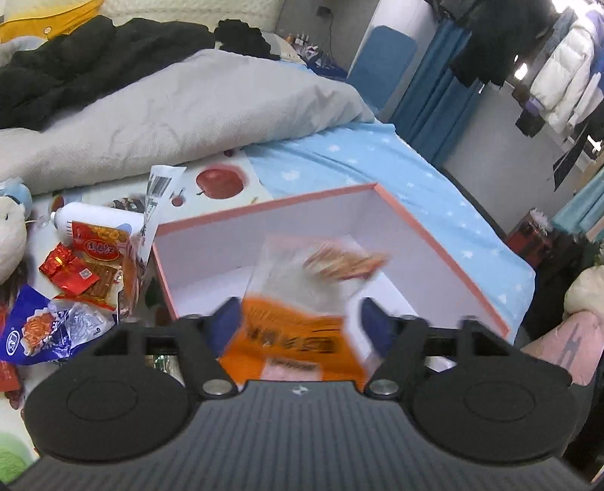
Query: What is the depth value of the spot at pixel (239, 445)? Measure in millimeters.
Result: 42
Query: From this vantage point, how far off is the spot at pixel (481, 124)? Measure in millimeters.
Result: 1806
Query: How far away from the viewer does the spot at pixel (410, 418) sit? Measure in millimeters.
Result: 50
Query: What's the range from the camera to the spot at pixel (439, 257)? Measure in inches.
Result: 14.1
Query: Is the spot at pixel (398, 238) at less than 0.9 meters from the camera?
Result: Yes.
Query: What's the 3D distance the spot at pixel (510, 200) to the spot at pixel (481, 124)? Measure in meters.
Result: 0.646
